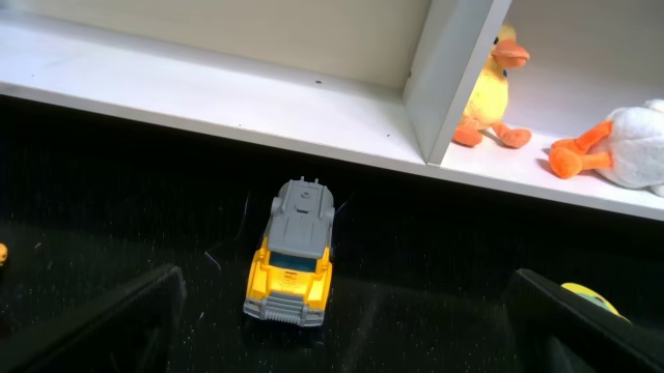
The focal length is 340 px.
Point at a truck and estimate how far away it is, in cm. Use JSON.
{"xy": [292, 263], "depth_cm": 22.4}
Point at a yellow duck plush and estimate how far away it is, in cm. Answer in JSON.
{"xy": [485, 109], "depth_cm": 34.9}
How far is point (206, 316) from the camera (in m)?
0.241
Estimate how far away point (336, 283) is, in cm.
29.0
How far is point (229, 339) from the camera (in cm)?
23.1
